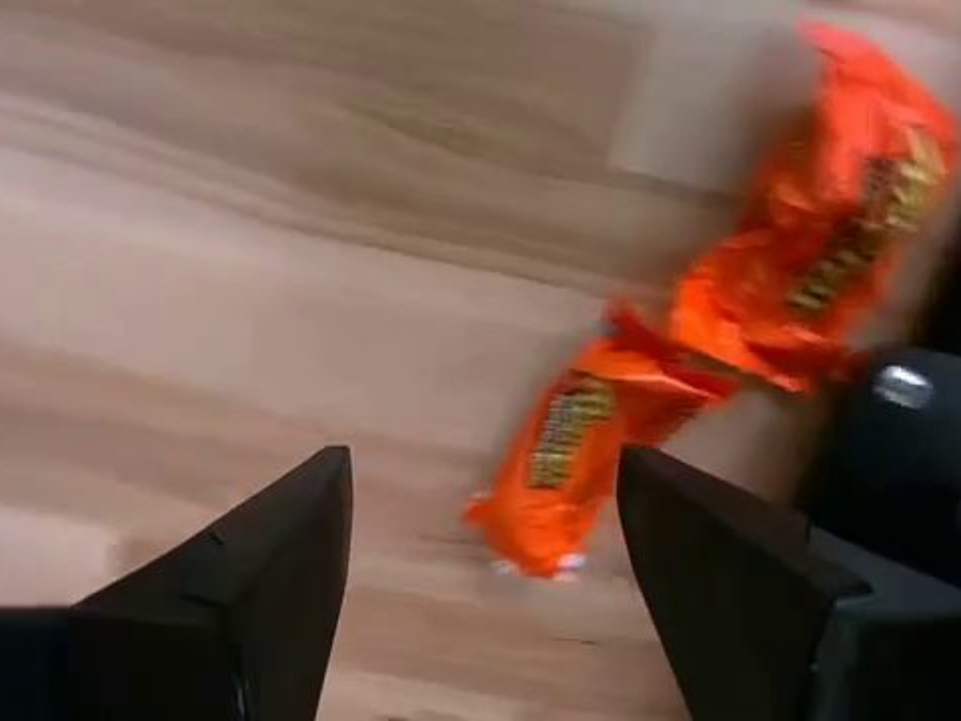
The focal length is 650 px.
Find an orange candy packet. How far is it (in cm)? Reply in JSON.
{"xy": [783, 287], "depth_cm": 15.2}
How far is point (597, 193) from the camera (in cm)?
16.2
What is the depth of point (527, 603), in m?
0.198
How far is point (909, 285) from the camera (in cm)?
16.3
